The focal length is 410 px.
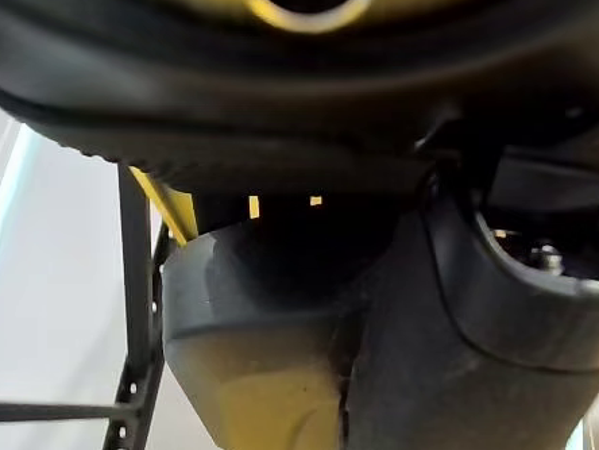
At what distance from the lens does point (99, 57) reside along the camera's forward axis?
0.06m

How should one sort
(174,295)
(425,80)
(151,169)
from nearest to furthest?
(425,80), (151,169), (174,295)

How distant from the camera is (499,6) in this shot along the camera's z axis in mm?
51

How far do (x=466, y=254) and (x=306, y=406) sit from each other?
6.7cm

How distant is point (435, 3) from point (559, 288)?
4.4cm

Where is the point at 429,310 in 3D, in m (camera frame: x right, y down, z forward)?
(0.023, 0.015, 0.071)

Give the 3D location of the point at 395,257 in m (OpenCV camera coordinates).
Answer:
(0.019, 0.007, 0.079)

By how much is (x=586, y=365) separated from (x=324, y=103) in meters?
0.06

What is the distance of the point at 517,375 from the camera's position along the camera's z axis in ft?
0.22

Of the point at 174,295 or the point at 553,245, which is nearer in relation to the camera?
the point at 553,245

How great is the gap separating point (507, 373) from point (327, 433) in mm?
67

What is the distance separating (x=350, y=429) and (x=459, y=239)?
0.06 metres

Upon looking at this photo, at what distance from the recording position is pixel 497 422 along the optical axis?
0.238 ft

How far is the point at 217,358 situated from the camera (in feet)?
0.34

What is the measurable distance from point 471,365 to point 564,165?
0.119 feet

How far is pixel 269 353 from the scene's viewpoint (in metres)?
0.10

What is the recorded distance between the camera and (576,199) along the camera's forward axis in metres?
0.07

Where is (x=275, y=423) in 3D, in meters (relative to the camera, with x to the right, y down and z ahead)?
(-0.007, 0.059, 0.116)

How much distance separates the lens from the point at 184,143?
0.215 ft

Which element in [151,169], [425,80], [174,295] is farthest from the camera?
[174,295]

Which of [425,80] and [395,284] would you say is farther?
[395,284]

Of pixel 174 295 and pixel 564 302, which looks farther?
pixel 174 295

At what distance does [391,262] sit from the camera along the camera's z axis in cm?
8.0
